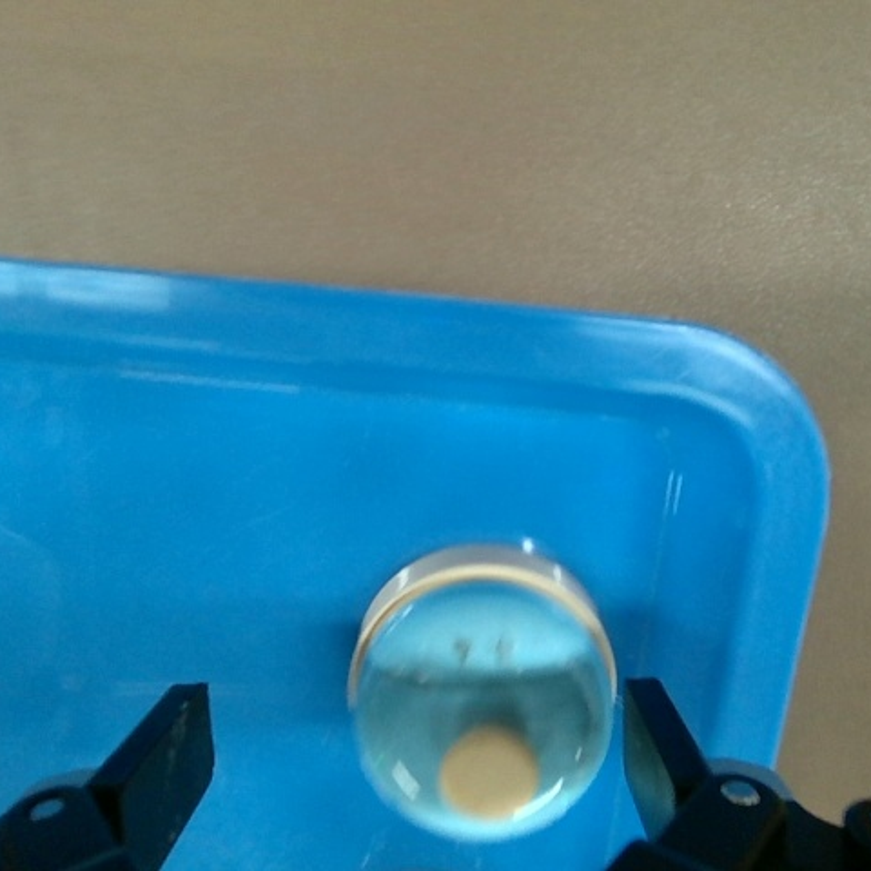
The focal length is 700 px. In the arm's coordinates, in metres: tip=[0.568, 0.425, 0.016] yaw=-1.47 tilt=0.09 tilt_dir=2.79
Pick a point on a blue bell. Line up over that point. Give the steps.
Blue bell: pixel (481, 690)
Going straight down, the gripper lands at: (416, 693)
Error right in the image ~ 0.015 m
Error up in the image ~ 0.013 m
Image right, in the arm's axes = (cos(yaw), sin(yaw)) = (cos(-1.47), sin(-1.47)) = (0.101, -0.995)
Image up, in the arm's axes = (-sin(yaw), cos(yaw)) = (0.995, 0.101)
Move = error right * image right + error up * image up = 0.015 * (0.101, -0.995) + 0.013 * (0.995, 0.101) = (0.014, -0.014) m
New position = tip + move = (0.568, 0.425) + (0.014, -0.014) = (0.582, 0.411) m
Distance to move = sqrt(0.014**2 + (-0.014)**2) = 0.01980 m
Lined up to begin with (within 0.02 m)? 0.01980 < 0.02, so yes
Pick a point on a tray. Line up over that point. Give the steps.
Tray: pixel (750, 547)
Going straight down, the gripper lands at: (416, 693)
Error right in the image ~ 0.070 m
Error up in the image ~ 0.039 m
Image right, in the arm's axes = (cos(yaw), sin(yaw)) = (cos(-1.47), sin(-1.47)) = (0.101, -0.995)
Image up, in the arm's axes = (-sin(yaw), cos(yaw)) = (0.995, 0.101)
Move = error right * image right + error up * image up = 0.070 * (0.101, -0.995) + 0.039 * (0.995, 0.101) = (0.046, -0.066) m
New position = tip + move = (0.568, 0.425) + (0.046, -0.066) = (0.614, 0.359) m
Distance to move = sqrt(0.046**2 + (-0.066)**2) = 0.080 m
Lined up to begin with (within 0.02 m)? 0.080 >= 0.02, so no
